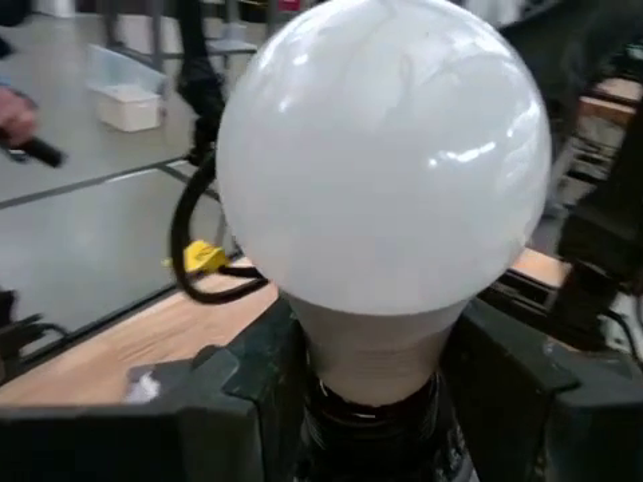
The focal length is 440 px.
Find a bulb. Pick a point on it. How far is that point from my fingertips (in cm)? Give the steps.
Where the fingertips would meet: pixel (373, 313), depth ~ 10.9 cm
Bulb: pixel (383, 151), depth ~ 6.1 cm
Forward = object depth - fingertip depth = 6.1 - 10.9 = -4.8 cm
Right of the fingertips ~ -0.3 cm
Down from the fingertips ~ -3.1 cm
Total distance = sqrt(forward**2 + right**2 + down**2) = sqrt((-4.8)**2 + (-0.3)**2 + (-3.1)**2) = 5.7 cm
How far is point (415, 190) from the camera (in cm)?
6.2
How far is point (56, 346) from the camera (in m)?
0.376
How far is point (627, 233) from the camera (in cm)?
40.0
